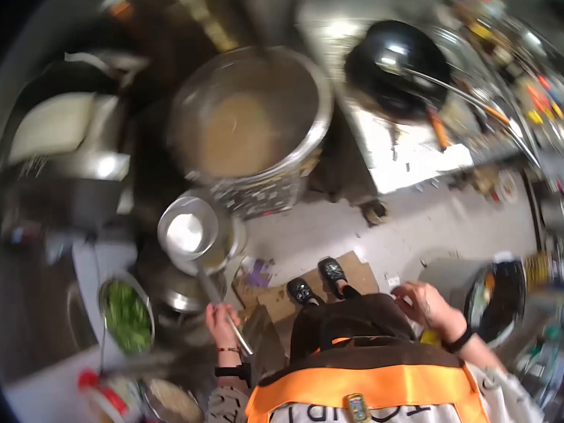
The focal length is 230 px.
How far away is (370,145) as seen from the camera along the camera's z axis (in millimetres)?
656

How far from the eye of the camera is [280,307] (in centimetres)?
131.4

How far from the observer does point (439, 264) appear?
49.69 inches

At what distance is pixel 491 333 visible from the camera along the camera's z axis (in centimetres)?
71.4

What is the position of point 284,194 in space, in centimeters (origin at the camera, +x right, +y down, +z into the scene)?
(0.6, -4.8, 63.3)

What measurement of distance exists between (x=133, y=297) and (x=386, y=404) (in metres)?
1.108

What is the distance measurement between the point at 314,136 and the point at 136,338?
3.654ft

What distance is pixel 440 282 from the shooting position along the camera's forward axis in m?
1.226

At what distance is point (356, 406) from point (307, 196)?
1261 mm

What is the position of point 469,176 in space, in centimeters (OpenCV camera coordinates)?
(123.1, -26.4, 115.6)

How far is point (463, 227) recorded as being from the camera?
1275 millimetres

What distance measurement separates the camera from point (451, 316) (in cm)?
29.8

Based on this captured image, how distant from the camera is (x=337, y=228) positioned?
1.377 m

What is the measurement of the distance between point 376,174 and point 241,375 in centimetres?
62.6

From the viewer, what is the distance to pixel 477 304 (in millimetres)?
861

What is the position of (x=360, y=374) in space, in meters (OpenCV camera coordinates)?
(0.078, 0.173, 0.191)

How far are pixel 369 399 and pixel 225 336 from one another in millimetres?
381
